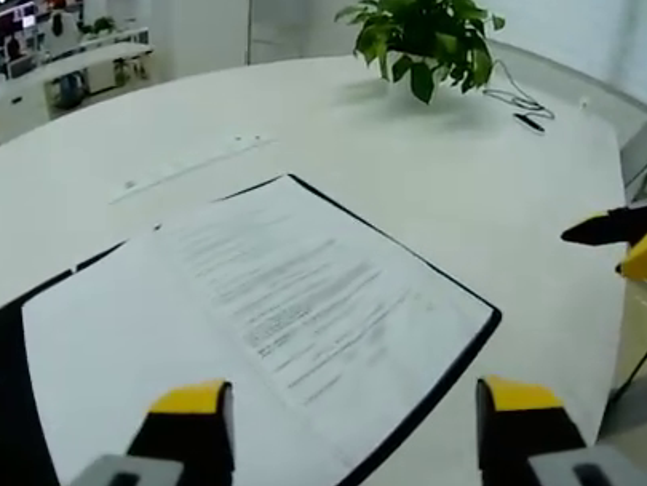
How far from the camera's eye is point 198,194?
40.9 centimetres

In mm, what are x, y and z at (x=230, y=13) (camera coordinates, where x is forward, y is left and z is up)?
(2338, 850, 1952)

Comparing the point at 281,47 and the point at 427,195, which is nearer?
the point at 427,195

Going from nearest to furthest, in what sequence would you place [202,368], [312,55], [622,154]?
[202,368], [622,154], [312,55]

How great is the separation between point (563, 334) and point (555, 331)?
1.0 centimetres

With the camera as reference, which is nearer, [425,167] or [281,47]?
[425,167]

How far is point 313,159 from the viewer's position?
49.6 cm

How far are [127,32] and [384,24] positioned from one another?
5.170 metres

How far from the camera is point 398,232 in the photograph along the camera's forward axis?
1.215 feet

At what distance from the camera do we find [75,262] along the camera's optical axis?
300mm

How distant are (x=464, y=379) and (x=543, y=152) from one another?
64.4 cm

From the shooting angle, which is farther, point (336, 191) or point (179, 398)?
point (336, 191)

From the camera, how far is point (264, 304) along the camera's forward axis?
27.3 centimetres

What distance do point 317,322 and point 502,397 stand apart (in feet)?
0.620

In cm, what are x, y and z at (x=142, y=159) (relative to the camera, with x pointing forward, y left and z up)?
(48.1, 29.7, 13.2)

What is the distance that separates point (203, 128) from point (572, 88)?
7.385 ft

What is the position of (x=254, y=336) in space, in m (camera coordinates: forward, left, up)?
(0.248, 0.053, -0.071)

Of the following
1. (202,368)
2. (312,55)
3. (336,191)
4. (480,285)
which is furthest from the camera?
(312,55)

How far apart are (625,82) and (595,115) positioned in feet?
2.057

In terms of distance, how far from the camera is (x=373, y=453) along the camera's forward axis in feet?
0.610

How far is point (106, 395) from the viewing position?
0.195m

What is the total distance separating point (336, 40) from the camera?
2.608m

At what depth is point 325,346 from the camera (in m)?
0.244
